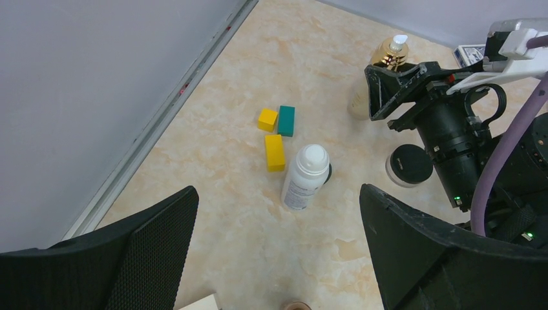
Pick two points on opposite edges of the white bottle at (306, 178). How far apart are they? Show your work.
Actual size ≈ 3.9 cm
Edges: (289, 166), (319, 188)
Size in pixels = √((319 − 289)² + (188 − 166)²) = 37 px
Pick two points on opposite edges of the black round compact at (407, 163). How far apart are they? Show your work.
Actual size ≈ 6.1 cm
Edges: (398, 147), (418, 183)
Size in pixels = √((418 − 398)² + (183 − 147)²) = 41 px
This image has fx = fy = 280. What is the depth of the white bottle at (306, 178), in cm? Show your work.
Distance from the camera = focal length × actual size / size in pixels = 280 × 3.9 / 37 = 29.5 cm
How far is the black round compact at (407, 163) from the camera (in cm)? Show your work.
Distance from the camera = focal length × actual size / size in pixels = 280 × 6.1 / 41 = 41.7 cm
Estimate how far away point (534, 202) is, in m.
0.22
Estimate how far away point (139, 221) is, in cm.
9.3
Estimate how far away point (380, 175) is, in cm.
43.2
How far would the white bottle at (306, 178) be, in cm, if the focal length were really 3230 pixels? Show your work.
Distance from the camera = focal length × actual size / size in pixels = 3230 × 3.9 / 37 = 340.5 cm
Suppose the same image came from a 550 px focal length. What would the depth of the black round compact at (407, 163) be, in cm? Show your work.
Distance from the camera = focal length × actual size / size in pixels = 550 × 6.1 / 41 = 81.8 cm
